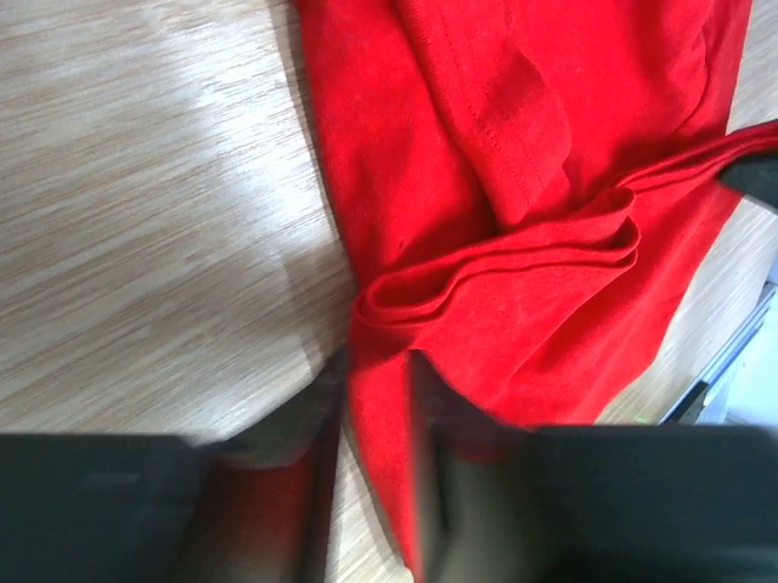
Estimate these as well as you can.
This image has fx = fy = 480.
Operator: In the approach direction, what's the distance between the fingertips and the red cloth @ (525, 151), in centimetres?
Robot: 3.9 centimetres
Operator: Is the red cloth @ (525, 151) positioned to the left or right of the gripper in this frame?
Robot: right
